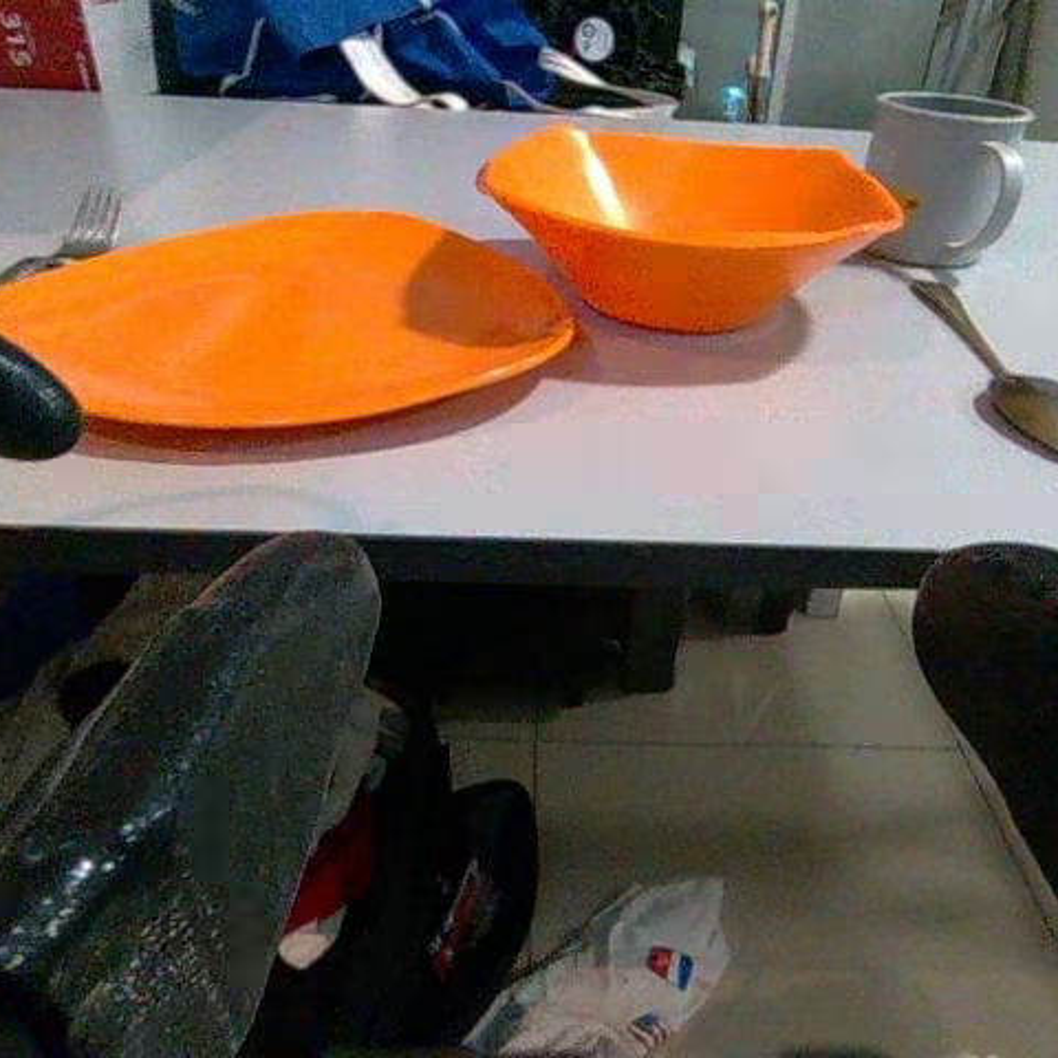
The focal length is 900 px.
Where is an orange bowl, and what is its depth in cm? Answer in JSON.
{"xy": [594, 197], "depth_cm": 44.5}
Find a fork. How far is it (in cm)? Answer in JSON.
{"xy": [89, 236], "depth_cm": 41.9}
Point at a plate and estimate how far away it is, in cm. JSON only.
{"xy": [305, 318], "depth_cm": 36.5}
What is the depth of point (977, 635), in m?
0.090
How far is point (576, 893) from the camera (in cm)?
92.2
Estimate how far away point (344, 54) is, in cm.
86.7
